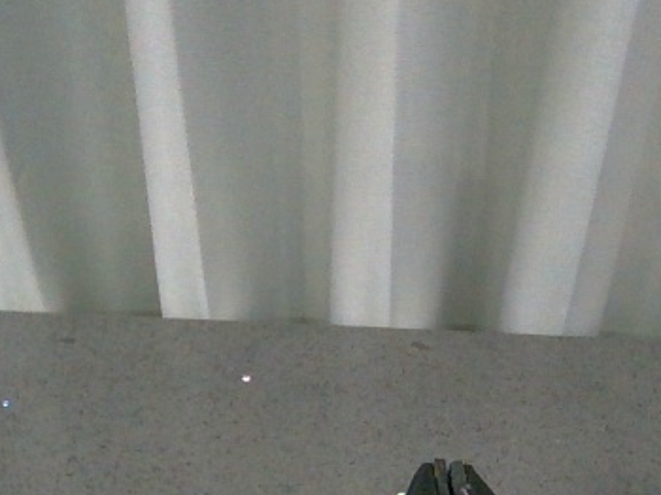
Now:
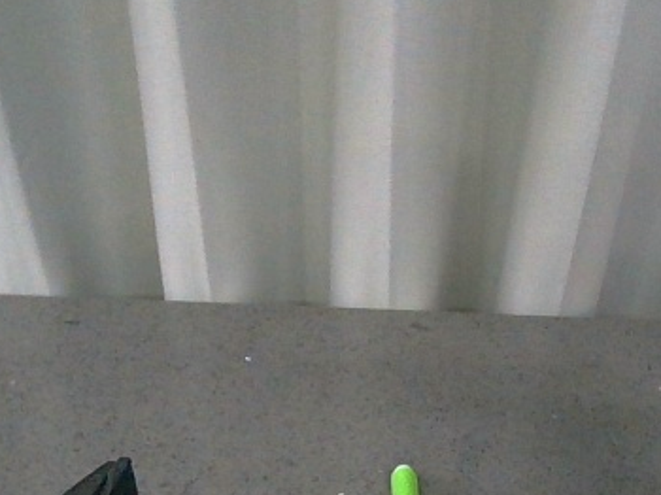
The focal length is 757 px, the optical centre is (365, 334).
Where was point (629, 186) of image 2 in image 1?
[635, 204]
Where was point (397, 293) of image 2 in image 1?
[398, 311]
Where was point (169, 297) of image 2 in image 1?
[166, 314]
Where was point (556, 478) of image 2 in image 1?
out of view
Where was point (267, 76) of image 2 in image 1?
[267, 91]
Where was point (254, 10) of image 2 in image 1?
[253, 24]
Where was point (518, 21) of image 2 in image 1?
[522, 37]
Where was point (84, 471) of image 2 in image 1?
out of view
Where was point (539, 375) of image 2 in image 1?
[542, 396]
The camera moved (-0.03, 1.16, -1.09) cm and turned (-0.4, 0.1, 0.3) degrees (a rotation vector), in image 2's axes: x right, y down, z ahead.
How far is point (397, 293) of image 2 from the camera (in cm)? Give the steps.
Same point in image 1: (398, 311)
Lens distortion: small
With the camera's turn undone = (398, 311) rotated by (0.4, -0.1, -0.3) degrees = (397, 306)
Shift in y = 306 - 293 = 13 px
Pixels from centre = 306 - 334 = -28 px
Depth = (focal length * move down - pixels from centre * move ahead) / shift = (757 * 1.16 - (-28) * (-1.09)) / 13 = (878.12 - 30.52) / 13 = 847.6 / 13 = 65.2 cm
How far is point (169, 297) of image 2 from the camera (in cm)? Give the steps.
Same point in image 1: (166, 314)
Lens distortion: small
With the camera's turn undone = (166, 314) rotated by (0.4, -0.1, -0.3) degrees = (164, 310)
Shift in y = 310 - 297 = 13 px
Pixels from centre = 310 - 334 = -24 px
Depth = (focal length * move down - pixels from centre * move ahead) / shift = (757 * 1.16 - (-24) * (-1.09)) / 13 = (878.12 - 26.16) / 13 = 851.96 / 13 = 65.5 cm
